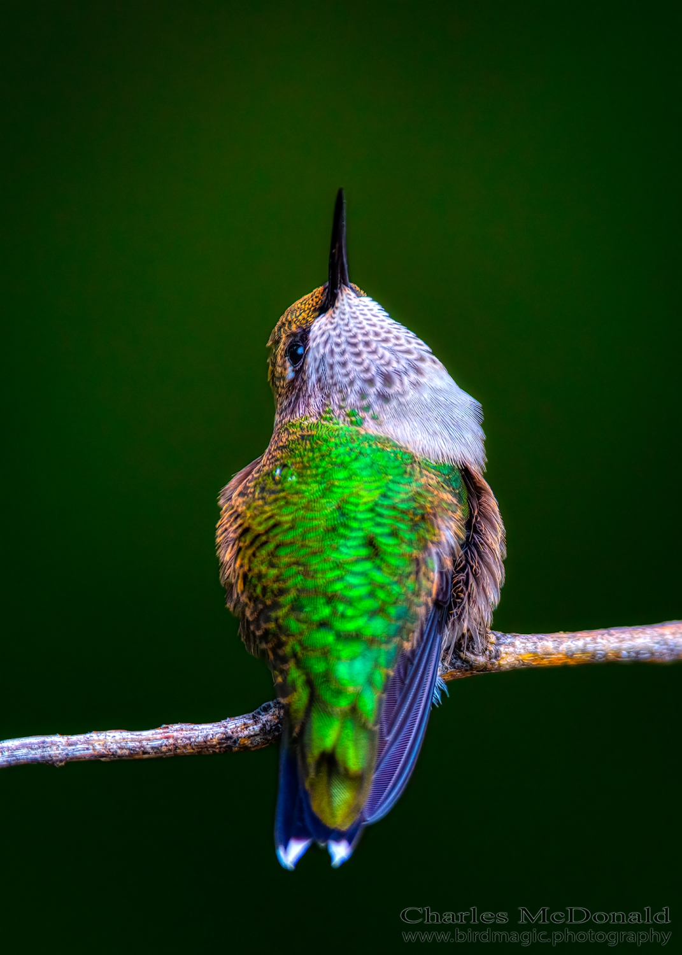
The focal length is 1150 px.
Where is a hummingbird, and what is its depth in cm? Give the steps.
Position in the image: (355, 552)
Edge pixels: (341, 189), (341, 863)
Span in the image = 863 - 189 = 674 px
Real span ≈ 7.8 cm
Distance = focal length × real span / span in the image = 1150 × 7.8 / 674 = 13.3 cm
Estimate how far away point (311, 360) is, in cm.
14.7
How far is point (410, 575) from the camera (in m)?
0.128
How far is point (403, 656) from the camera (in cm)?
12.5
